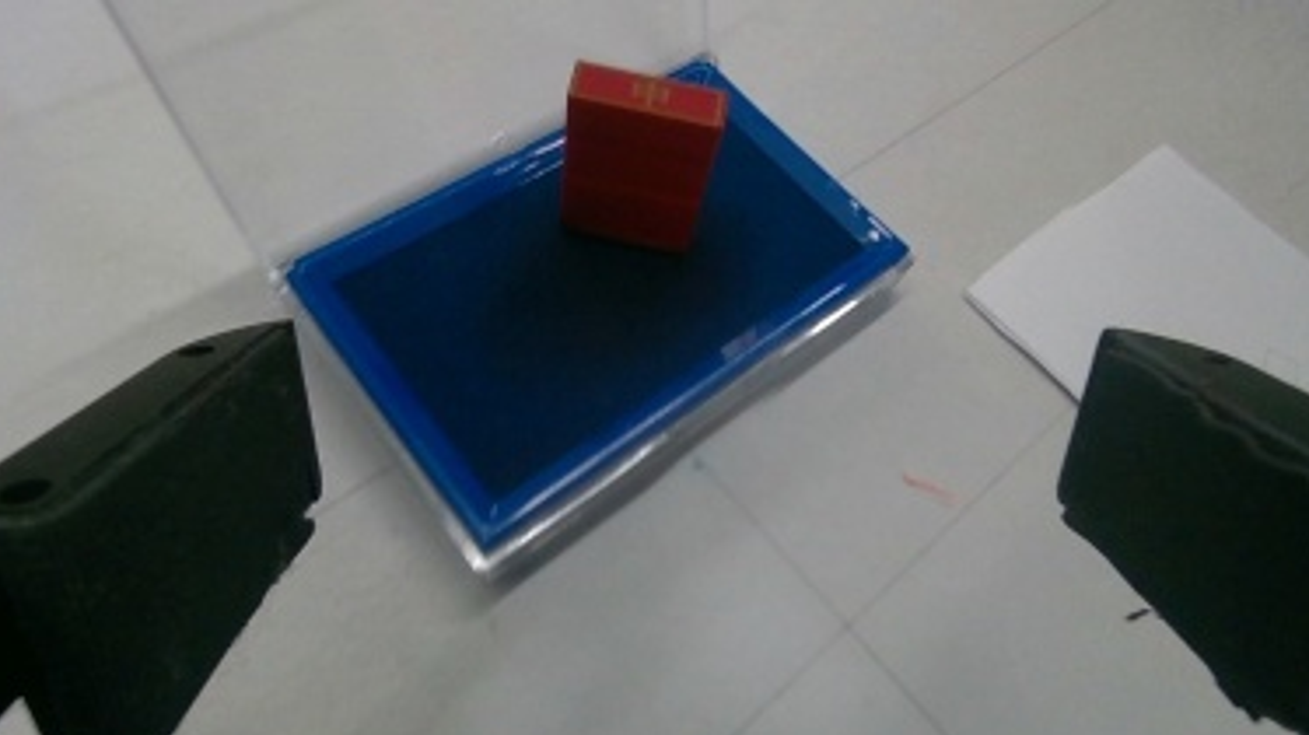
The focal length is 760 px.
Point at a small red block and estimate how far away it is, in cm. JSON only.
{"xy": [642, 159], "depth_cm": 16.3}
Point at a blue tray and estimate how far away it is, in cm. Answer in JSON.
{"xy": [596, 372], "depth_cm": 17.3}
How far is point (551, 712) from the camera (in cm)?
15.5
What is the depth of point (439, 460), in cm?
16.0
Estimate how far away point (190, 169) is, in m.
0.202
